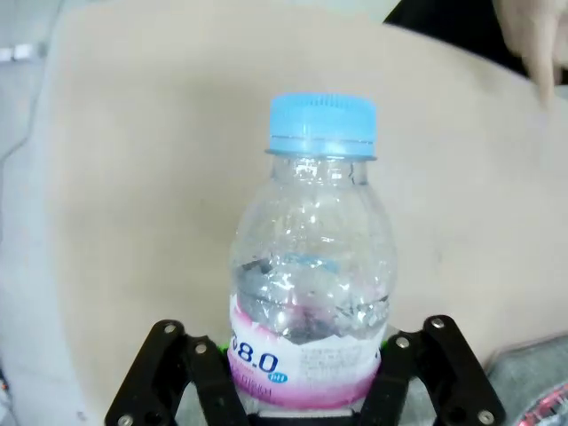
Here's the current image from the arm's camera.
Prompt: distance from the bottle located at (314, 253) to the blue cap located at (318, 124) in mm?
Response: 37

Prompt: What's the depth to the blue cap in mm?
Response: 88

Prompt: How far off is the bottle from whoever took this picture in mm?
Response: 92

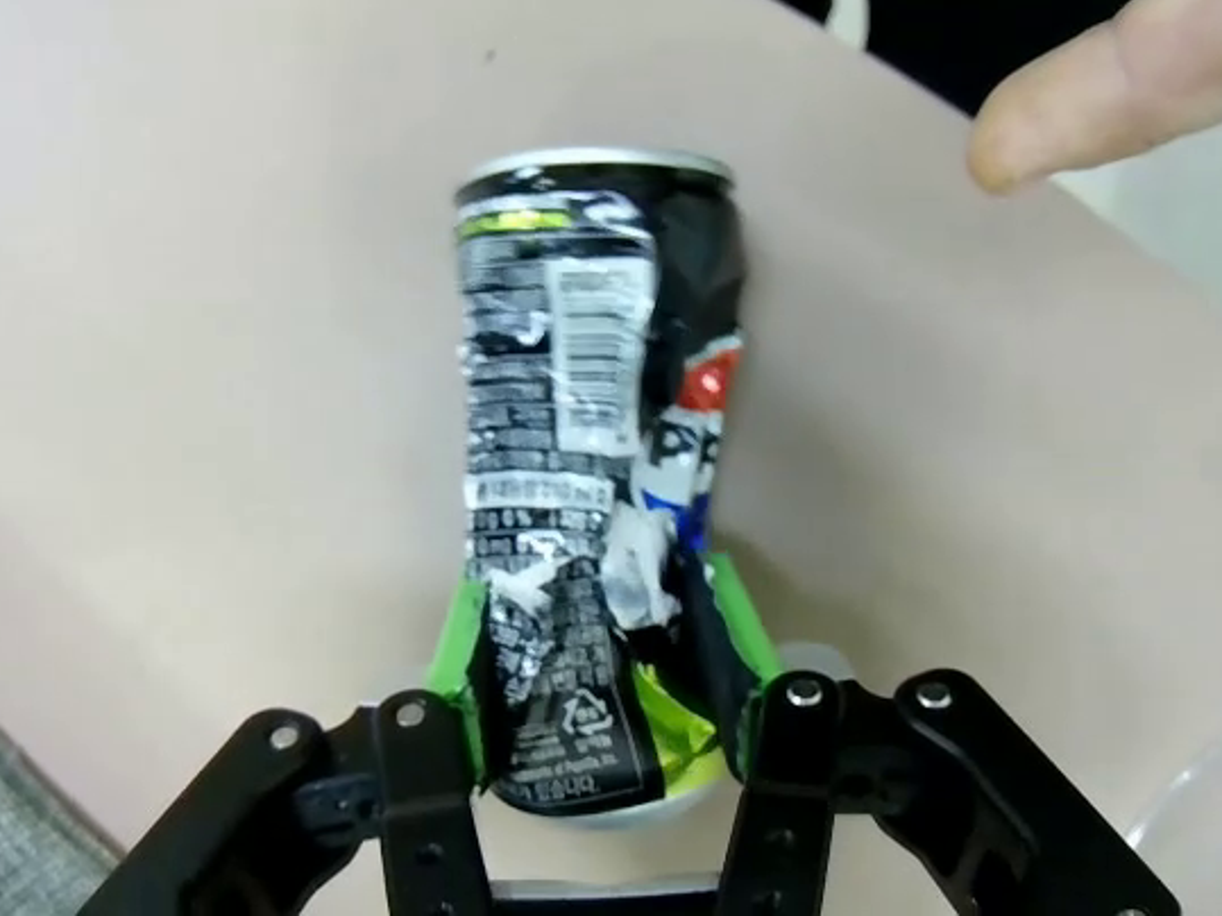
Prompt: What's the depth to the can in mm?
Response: 136

